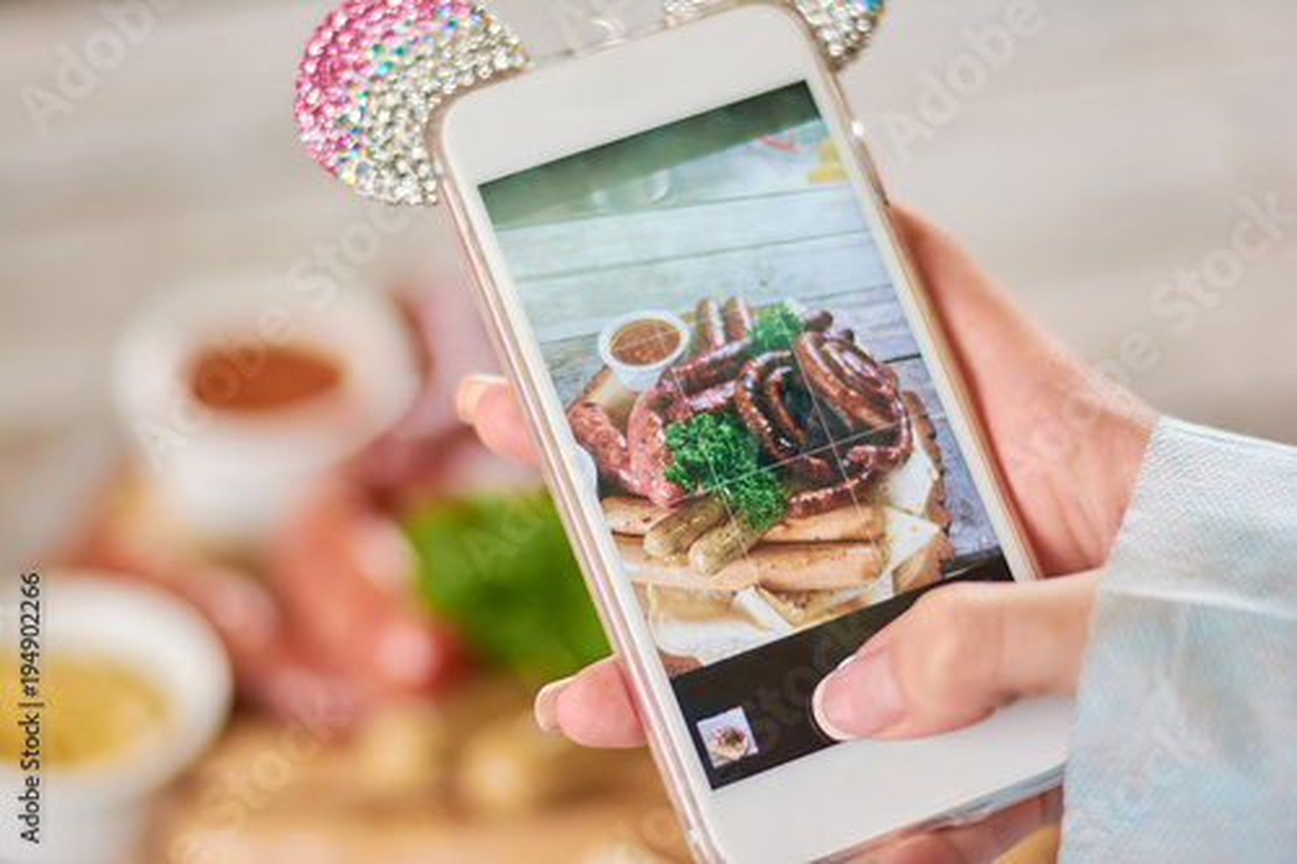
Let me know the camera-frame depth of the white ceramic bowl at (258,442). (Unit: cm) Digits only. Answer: 55.4
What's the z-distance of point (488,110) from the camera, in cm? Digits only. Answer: 39.9
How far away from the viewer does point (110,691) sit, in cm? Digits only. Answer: 53.2
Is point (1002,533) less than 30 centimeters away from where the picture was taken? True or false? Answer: False
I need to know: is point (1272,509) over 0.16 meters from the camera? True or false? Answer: True
